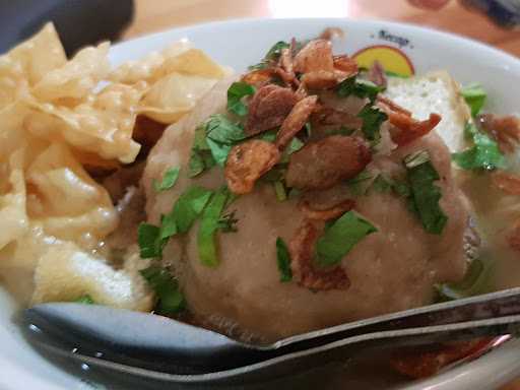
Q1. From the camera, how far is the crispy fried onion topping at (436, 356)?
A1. 0.252 m

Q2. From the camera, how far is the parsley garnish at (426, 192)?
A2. 0.265 m

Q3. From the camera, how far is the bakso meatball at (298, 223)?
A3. 0.259 m

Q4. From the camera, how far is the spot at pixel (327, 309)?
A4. 0.259 m

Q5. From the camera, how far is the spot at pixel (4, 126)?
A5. 0.300 m

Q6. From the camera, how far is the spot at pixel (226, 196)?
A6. 0.268 m

